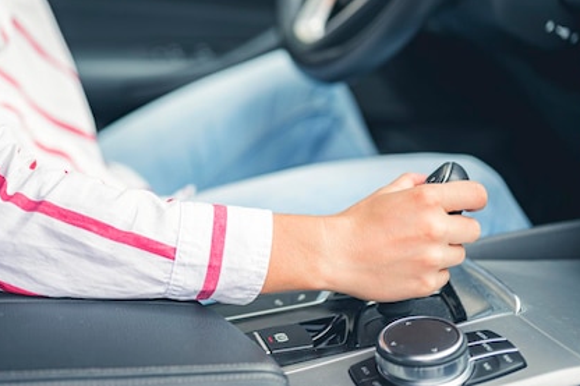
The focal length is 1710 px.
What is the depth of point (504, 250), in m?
1.457
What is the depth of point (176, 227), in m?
1.256
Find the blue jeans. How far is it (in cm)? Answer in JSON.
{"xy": [275, 144], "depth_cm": 182.1}
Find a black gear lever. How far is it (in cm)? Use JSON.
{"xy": [432, 179], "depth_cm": 129.7}
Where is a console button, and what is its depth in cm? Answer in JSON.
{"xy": [286, 337], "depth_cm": 131.8}
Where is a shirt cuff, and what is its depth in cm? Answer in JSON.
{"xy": [220, 252], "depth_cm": 126.4}
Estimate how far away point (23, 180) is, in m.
1.252
